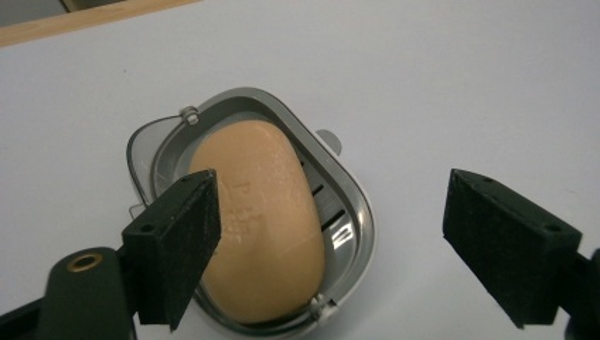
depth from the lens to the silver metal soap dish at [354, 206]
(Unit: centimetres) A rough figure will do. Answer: 14 centimetres
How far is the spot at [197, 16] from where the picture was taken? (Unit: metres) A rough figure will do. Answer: 0.30 metres
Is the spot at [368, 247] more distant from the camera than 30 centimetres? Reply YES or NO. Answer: NO
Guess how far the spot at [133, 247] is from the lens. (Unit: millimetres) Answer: 63 millimetres
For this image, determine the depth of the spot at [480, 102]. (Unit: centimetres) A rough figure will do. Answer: 25 centimetres
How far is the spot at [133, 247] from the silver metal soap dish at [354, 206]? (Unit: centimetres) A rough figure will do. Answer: 9 centimetres
